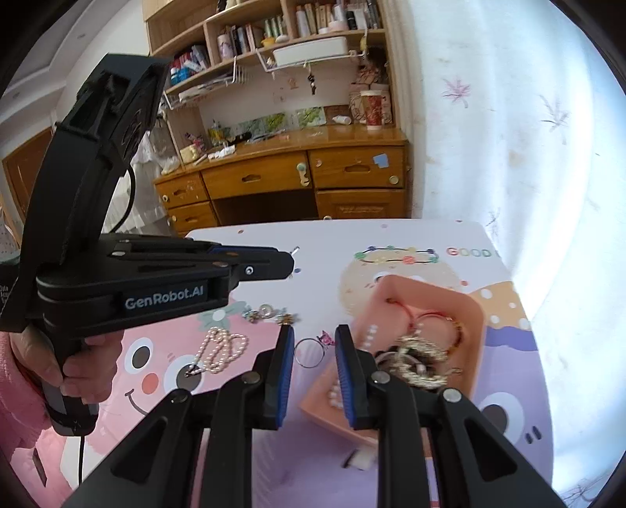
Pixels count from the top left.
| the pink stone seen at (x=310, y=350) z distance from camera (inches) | 10.3 |
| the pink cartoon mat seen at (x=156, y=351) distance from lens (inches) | 11.3 |
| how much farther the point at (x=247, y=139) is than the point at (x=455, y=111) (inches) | 32.8 |
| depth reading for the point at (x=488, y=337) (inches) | 8.7 |
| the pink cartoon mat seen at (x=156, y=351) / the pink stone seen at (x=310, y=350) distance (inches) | 9.3 |
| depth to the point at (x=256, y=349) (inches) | 10.8 |
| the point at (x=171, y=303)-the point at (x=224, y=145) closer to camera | point at (x=171, y=303) |
